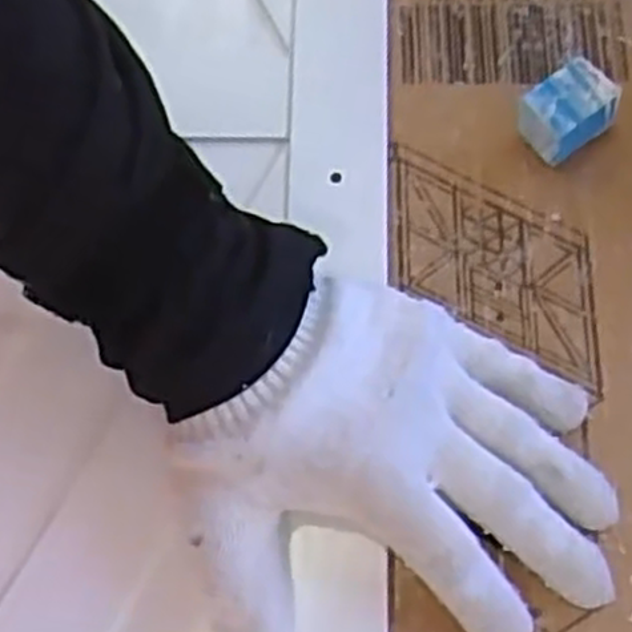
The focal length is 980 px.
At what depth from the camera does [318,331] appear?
341 mm

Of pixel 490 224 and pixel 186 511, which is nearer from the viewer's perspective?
pixel 186 511

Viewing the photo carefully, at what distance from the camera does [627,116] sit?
1.341 feet

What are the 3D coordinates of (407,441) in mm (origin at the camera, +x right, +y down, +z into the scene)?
(31, 42, 328)

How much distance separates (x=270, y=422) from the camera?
1.062 ft

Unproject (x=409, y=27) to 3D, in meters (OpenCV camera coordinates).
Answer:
(0.042, -0.127, 0.438)

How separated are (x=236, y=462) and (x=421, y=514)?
0.06m

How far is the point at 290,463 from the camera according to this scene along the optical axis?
324mm

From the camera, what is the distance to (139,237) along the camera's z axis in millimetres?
300

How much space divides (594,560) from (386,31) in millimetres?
239

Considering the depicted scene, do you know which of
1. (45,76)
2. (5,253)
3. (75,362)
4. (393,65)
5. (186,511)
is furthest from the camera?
(393,65)

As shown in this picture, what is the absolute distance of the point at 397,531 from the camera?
325 mm

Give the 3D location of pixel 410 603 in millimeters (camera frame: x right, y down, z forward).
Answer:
(34, 103, 348)

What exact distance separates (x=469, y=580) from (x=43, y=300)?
0.17m

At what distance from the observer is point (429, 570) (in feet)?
1.07

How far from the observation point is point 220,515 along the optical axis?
12.91 inches

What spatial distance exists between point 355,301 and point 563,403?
87 mm

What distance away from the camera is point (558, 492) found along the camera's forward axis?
34.2 centimetres

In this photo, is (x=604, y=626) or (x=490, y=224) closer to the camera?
(x=604, y=626)

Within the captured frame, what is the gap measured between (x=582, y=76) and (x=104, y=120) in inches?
7.74

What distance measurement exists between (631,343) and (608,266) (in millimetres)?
34

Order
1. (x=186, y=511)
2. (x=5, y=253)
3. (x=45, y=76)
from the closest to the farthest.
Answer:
(x=45, y=76) < (x=5, y=253) < (x=186, y=511)

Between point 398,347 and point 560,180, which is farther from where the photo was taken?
point 560,180
